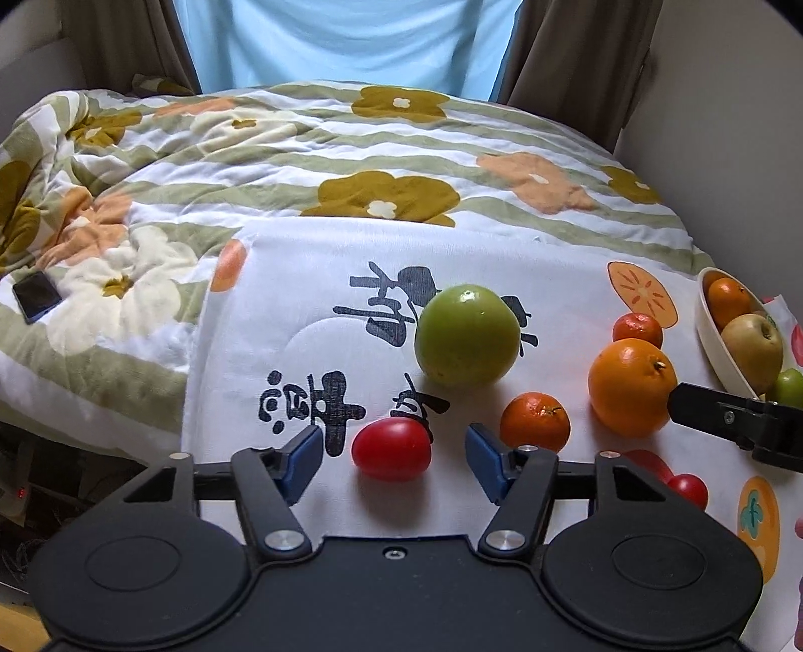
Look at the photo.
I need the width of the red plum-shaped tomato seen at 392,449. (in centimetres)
About 3.7 centimetres.
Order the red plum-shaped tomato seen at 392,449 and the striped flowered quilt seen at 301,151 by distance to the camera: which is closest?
The nearer one is the red plum-shaped tomato.
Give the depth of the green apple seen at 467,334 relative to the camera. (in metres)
The camera is 0.175 metres from the green apple seen at 467,334.
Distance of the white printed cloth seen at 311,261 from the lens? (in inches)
Depth: 9.8 inches.
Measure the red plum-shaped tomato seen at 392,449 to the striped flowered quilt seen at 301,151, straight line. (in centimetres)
Looks like 75.7 centimetres.
